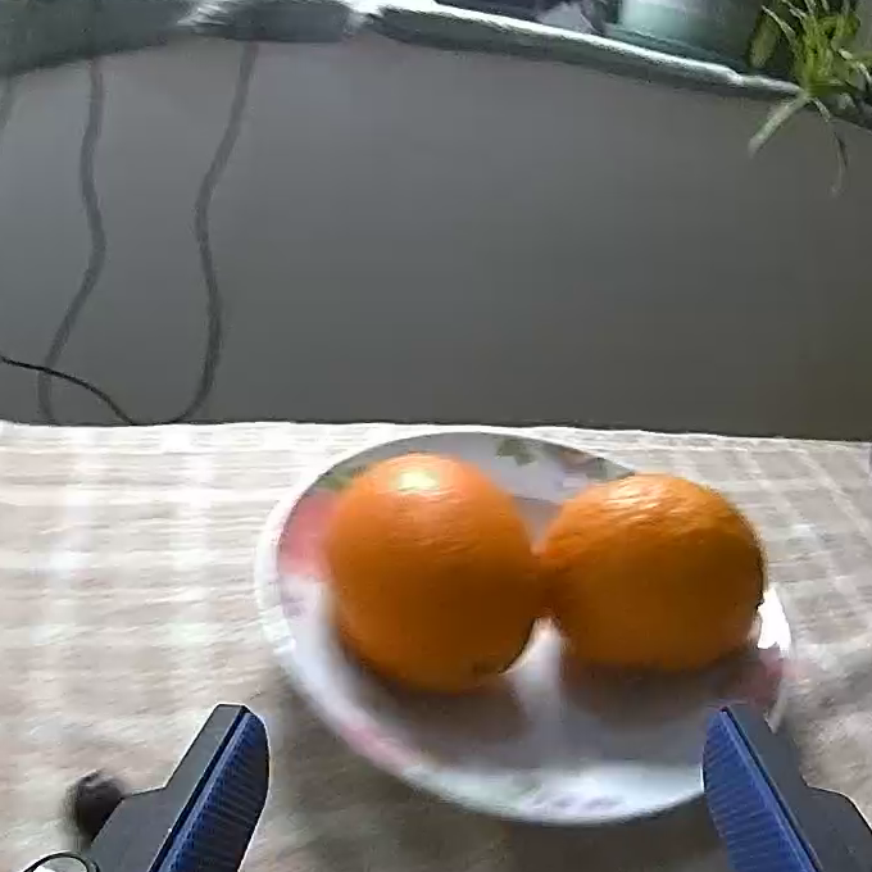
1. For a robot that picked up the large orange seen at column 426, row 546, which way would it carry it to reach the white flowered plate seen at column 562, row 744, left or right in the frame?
right
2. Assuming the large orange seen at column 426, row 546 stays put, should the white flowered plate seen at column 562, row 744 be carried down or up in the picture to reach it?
up
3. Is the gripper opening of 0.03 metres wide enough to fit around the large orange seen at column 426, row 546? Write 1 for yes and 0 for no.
0
